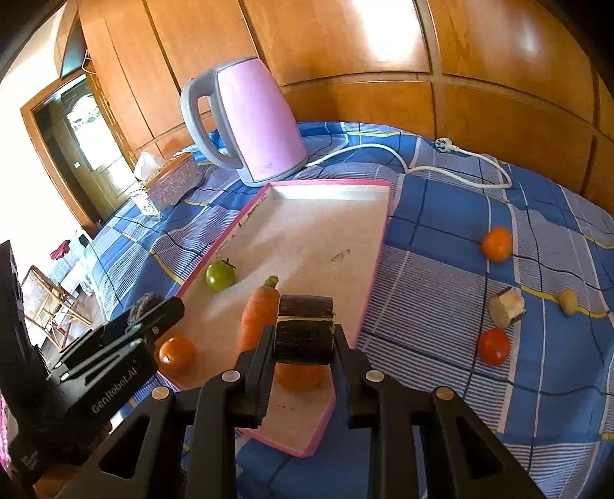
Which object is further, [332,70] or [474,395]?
[332,70]

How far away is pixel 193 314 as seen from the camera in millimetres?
235

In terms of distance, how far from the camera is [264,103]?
0.311 meters

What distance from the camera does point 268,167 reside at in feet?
1.249

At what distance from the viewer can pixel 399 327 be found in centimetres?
17.8

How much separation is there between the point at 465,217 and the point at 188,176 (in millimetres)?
575

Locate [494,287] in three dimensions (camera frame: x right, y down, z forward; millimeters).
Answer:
(191, 19, 176)

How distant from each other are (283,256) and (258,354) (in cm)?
18.1

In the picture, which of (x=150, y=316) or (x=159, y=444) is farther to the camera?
(x=150, y=316)

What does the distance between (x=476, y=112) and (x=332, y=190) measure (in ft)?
1.132

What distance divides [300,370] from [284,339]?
0.058 meters

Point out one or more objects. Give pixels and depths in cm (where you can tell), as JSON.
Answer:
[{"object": "pale cut chunk", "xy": [507, 306]}, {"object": "red tomato", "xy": [494, 346], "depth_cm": 12.6}, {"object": "dark cut chunk", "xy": [304, 329], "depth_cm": 10.1}]

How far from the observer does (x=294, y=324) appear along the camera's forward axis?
10.2 centimetres

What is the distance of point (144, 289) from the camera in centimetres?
27.9

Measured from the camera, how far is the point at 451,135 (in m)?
0.347

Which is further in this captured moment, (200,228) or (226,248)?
(200,228)

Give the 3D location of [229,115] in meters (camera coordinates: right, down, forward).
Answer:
(-0.116, -0.246, 0.310)

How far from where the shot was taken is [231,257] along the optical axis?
0.924 feet
